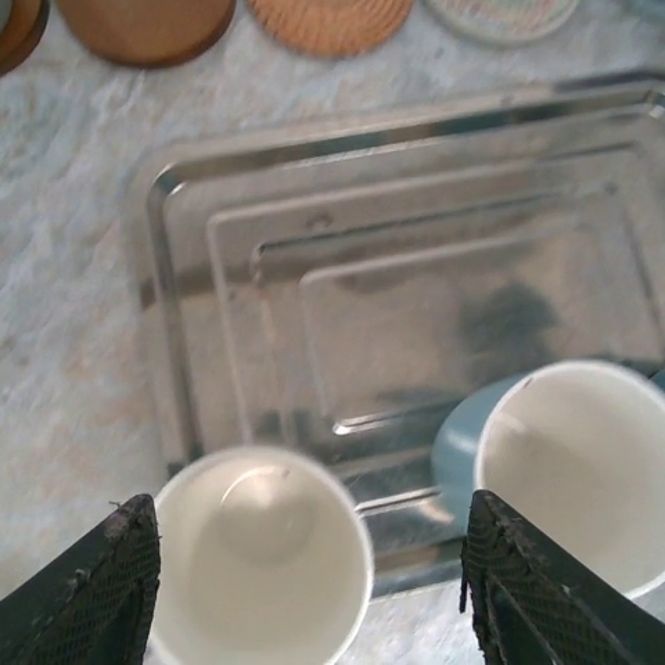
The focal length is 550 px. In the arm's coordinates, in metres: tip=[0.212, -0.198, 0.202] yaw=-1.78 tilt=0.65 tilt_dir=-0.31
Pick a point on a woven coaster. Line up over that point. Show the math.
Woven coaster: pixel (502, 31)
Spot straight below the gripper: (289, 471)
Offset right in the image ≈ 0.133 m
Offset up in the image ≈ 0.254 m
Image right, in the arm's axes = (cos(yaw), sin(yaw)) = (cos(-1.78), sin(-1.78)) = (-0.208, -0.978)
Image up, in the arm's axes = (-sin(yaw), cos(yaw)) = (0.978, -0.208)
Move = offset right × image right + offset up × image up = 0.133 × (-0.208, -0.978) + 0.254 × (0.978, -0.208) = (0.221, -0.183) m
Target = tip + move = (0.212, -0.198) + (0.221, -0.183) = (0.433, -0.381) m
Length of the move = √(0.221² + (-0.183)²) = 0.287 m
Lined up before the move (within 0.02 m)? 0.287 ≥ 0.02, so no
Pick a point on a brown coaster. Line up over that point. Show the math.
Brown coaster: pixel (326, 28)
Spot straight below the gripper: (289, 471)
Offset right in the image ≈ 0.026 m
Offset up in the image ≈ 0.255 m
Image right, in the arm's axes = (cos(yaw), sin(yaw)) = (cos(-1.78), sin(-1.78)) = (-0.208, -0.978)
Image up, in the arm's axes = (-sin(yaw), cos(yaw)) = (0.978, -0.208)
Move = offset right × image right + offset up × image up = 0.026 × (-0.208, -0.978) + 0.255 × (0.978, -0.208) = (0.244, -0.078) m
Target = tip + move = (0.212, -0.198) + (0.244, -0.078) = (0.456, -0.276) m
Length of the move = √(0.244² + (-0.078)²) = 0.256 m
Lined up before the move (within 0.02 m)? 0.256 ≥ 0.02, so no
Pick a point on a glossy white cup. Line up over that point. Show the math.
Glossy white cup: pixel (268, 560)
Spot straight below the gripper: (289, 471)
Offset right in the image ≈ -0.009 m
Offset up in the image ≈ -0.050 m
Image right, in the arm's axes = (cos(yaw), sin(yaw)) = (cos(-1.78), sin(-1.78)) = (-0.208, -0.978)
Image up, in the arm's axes = (-sin(yaw), cos(yaw)) = (0.978, -0.208)
Move = offset right × image right + offset up × image up = -0.009 × (-0.208, -0.978) + (-0.050) × (0.978, -0.208) = (-0.047, 0.019) m
Target = tip + move = (0.212, -0.198) + (-0.047, 0.019) = (0.165, -0.179) m
Length of the move = √((-0.047)² + 0.019²) = 0.051 m
Lined up before the move (within 0.02 m)? 0.051 ≥ 0.02, so no
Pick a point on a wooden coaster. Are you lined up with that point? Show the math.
Wooden coaster: pixel (142, 33)
Spot straight below the gripper: (289, 471)
Offset right in the image ≈ -0.084 m
Offset up in the image ≈ 0.245 m
Image right, in the arm's axes = (cos(yaw), sin(yaw)) = (cos(-1.78), sin(-1.78)) = (-0.208, -0.978)
Image up, in the arm's axes = (-sin(yaw), cos(yaw)) = (0.978, -0.208)
Move = offset right × image right + offset up × image up = -0.084 × (-0.208, -0.978) + 0.245 × (0.978, -0.208) = (0.257, 0.031) m
Target = tip + move = (0.212, -0.198) + (0.257, 0.031) = (0.469, -0.167) m
Length of the move = √(0.257² + 0.031²) = 0.259 m
Lined up (within 0.02 m)? 0.259 ≥ 0.02, so no
